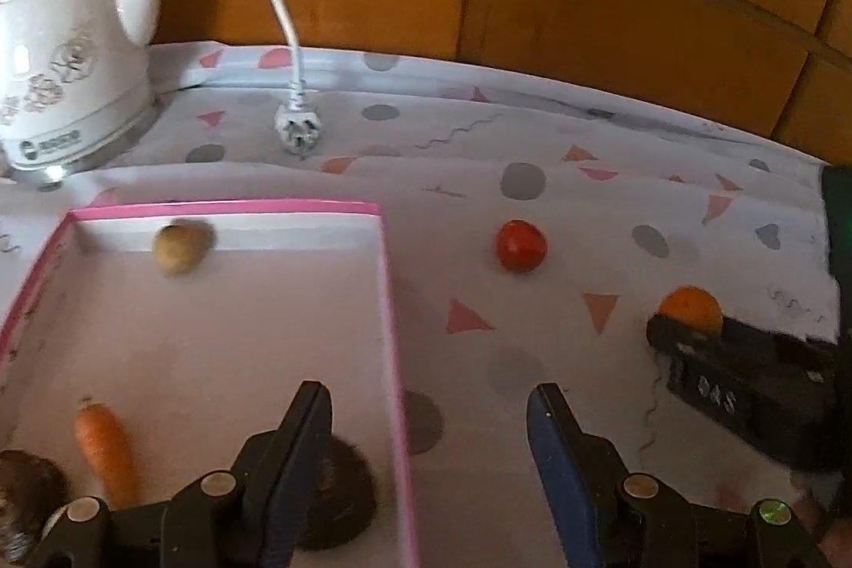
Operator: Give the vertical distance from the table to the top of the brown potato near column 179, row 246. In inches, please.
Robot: 0.9
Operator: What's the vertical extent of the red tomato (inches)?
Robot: 0.8
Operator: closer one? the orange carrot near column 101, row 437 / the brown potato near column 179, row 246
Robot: orange carrot
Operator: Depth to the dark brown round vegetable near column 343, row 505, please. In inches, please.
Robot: 5.5
